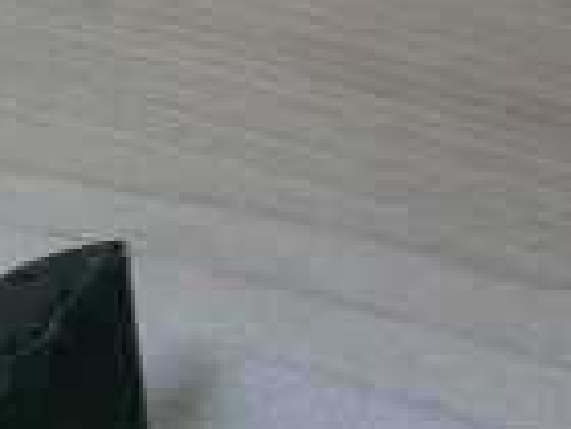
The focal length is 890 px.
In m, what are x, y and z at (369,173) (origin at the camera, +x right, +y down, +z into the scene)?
(0.011, -0.005, 0.114)

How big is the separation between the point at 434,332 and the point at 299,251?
0.020 metres

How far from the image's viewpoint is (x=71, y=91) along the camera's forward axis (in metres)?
0.127

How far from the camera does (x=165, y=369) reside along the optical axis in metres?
0.105

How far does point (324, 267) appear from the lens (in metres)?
0.108

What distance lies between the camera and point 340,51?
124 millimetres

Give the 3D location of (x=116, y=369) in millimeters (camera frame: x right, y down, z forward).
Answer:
(-15, 14, 84)

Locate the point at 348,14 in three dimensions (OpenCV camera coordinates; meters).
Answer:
(0.009, -0.028, 0.127)

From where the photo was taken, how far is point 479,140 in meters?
0.113

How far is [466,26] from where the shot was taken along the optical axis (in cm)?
12.2

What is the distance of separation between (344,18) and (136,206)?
39 mm

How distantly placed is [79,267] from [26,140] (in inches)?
1.89

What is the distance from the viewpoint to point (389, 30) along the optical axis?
124 millimetres

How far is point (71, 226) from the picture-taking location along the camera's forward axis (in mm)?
117

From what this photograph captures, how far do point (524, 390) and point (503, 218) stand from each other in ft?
0.072

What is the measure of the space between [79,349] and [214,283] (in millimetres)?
33

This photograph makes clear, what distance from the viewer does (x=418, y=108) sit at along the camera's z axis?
0.385ft

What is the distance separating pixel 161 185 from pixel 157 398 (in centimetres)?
2.8
